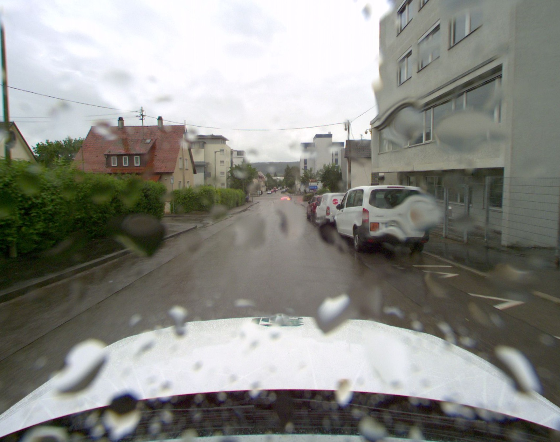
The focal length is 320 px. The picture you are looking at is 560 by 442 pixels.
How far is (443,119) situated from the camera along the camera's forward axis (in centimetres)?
2052

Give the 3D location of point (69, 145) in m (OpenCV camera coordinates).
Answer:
(-38.98, -13.80, 56.81)

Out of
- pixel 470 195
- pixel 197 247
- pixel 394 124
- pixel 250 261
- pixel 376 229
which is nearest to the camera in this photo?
pixel 250 261

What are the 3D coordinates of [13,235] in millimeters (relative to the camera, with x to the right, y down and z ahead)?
(-6130, 322, 7190)

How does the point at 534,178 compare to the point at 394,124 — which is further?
the point at 394,124

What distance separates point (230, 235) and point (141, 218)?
4605 mm

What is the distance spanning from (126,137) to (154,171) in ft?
21.1

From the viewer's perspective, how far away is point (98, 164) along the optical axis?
102ft

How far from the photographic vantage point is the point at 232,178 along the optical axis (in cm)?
7747

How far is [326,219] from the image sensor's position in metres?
14.6

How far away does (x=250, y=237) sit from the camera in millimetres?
12321

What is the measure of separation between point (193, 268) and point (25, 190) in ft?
14.9

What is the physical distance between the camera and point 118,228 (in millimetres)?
12698

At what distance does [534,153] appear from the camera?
410 inches

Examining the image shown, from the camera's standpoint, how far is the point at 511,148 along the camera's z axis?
1057 centimetres

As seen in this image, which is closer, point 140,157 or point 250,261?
point 250,261

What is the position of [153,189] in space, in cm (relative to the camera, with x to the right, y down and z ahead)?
(-597, -148, 1469)

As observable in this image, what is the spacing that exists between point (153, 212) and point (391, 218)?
443 inches

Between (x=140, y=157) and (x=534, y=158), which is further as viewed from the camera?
(x=140, y=157)

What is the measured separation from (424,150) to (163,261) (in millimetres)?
15232

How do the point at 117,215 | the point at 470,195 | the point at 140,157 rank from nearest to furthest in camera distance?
1. the point at 470,195
2. the point at 117,215
3. the point at 140,157

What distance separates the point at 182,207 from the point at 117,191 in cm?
1740

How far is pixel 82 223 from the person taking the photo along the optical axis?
9.85 metres
